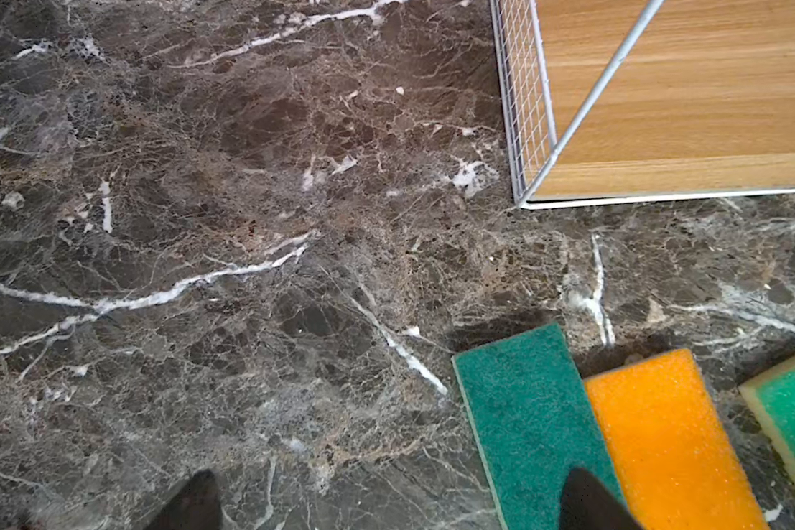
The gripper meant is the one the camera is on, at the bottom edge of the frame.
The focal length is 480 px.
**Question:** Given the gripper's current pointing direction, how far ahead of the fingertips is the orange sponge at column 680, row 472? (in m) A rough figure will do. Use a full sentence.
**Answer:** The along-axis distance from the fingertips to the orange sponge at column 680, row 472 works out to 0.12 m.

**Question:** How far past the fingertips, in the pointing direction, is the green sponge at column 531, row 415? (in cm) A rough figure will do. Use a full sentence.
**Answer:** Moving straight along its axis, the tool tip reaches the level of the green sponge at column 531, row 415 after 15 cm.

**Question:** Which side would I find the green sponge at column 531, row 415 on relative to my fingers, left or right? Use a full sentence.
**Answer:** Compared with the jaws, the green sponge at column 531, row 415 is off to the right.

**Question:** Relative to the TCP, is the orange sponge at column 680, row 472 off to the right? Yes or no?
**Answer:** yes

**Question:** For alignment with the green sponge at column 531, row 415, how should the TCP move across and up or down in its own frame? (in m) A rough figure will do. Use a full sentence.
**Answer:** To center the green sponge at column 531, row 415 on the tool axis, the gripper moves 0.09 m to the right and 0.14 m down.

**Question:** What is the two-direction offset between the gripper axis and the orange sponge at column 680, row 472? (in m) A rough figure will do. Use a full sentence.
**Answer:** To center the orange sponge at column 680, row 472 on the tool axis, the gripper moves 0.17 m to the right and 0.16 m down.

